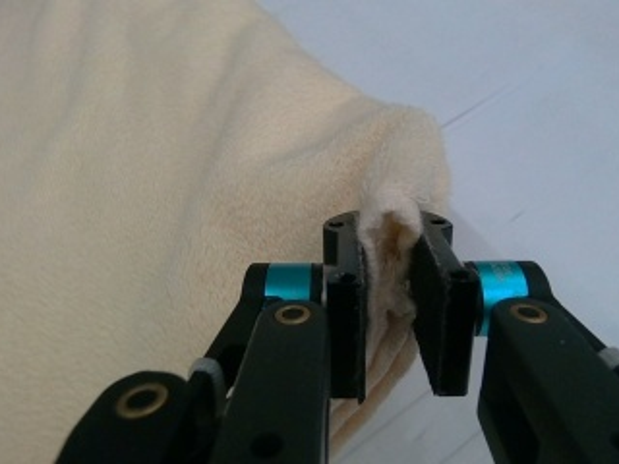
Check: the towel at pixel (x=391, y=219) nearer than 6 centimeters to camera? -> no
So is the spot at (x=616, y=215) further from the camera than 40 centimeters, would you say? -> no
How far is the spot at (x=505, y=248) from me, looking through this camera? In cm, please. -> The depth is 17 centimeters.
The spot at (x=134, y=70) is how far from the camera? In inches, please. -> The spot at (x=134, y=70) sits about 10 inches away.
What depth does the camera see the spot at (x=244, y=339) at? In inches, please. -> About 3 inches.
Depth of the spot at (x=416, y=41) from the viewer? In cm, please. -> Estimated at 24 centimeters.
